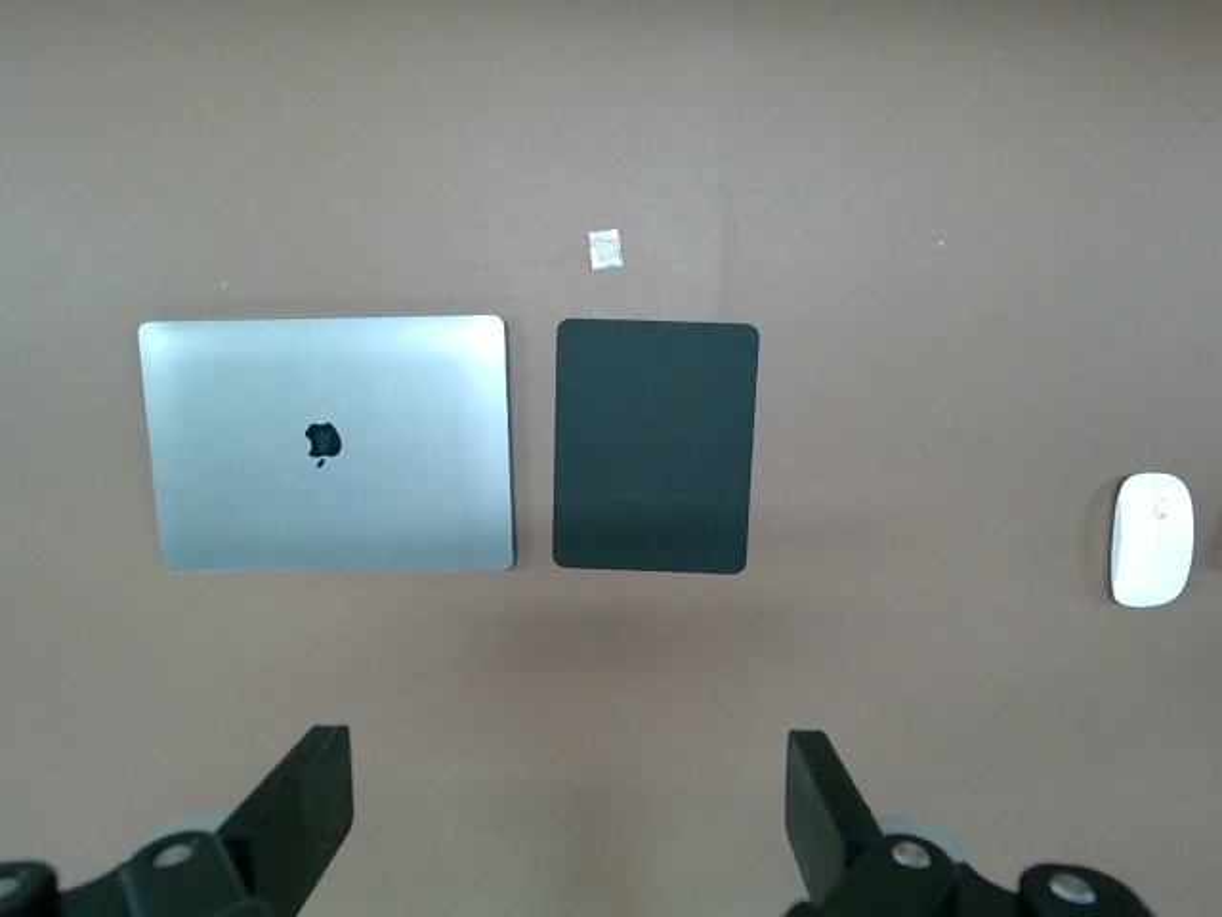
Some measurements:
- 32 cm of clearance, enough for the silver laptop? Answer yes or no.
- yes
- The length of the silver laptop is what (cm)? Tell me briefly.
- Around 30.2 cm long.
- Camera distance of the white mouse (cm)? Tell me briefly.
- 59.5 cm.
